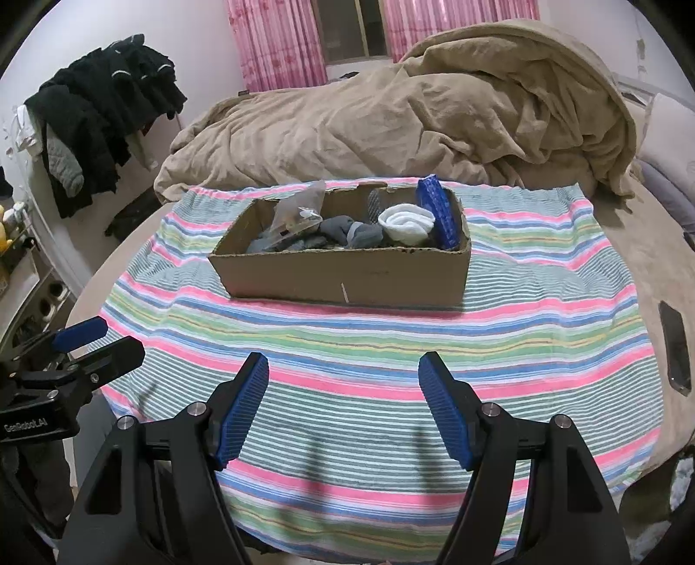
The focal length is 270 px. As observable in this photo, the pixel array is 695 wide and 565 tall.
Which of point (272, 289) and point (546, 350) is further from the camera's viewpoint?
point (272, 289)

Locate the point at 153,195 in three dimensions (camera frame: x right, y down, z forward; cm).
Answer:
(-121.1, -57.2, 132.7)

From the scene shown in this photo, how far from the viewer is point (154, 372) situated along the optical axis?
0.762ft

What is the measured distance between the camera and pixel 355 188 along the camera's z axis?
306mm

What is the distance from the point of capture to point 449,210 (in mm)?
236

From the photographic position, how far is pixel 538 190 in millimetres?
381

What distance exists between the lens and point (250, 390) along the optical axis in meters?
0.09

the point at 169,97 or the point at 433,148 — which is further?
the point at 169,97

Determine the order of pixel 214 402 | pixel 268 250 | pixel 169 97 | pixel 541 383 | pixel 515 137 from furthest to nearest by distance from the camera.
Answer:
1. pixel 169 97
2. pixel 515 137
3. pixel 268 250
4. pixel 541 383
5. pixel 214 402

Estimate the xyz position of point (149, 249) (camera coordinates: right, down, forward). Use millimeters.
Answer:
(-363, -67, 403)

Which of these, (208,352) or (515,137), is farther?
(515,137)

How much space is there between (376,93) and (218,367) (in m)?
0.53

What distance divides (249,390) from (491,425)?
85 mm

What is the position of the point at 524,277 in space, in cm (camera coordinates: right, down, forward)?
(20.1, -0.9, 24.8)

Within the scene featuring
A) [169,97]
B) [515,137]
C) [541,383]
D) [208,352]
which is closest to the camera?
[541,383]

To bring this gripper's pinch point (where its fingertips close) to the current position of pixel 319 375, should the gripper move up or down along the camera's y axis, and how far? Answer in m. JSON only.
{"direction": "down", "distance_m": 0.038}

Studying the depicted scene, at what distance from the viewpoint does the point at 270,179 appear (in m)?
0.52

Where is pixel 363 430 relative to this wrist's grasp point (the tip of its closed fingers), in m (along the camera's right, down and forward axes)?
(0.014, 0.074, 0.054)

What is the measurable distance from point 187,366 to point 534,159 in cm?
60.8

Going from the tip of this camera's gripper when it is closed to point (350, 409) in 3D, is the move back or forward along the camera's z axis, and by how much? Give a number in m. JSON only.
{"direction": "forward", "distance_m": 0.066}

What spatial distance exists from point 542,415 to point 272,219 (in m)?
0.38

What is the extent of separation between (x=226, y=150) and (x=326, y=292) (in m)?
0.52

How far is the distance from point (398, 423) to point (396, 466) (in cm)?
3.4

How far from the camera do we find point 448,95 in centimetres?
35.2

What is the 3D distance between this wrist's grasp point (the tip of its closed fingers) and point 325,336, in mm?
115

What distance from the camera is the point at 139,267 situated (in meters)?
0.37

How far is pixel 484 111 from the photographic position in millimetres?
330
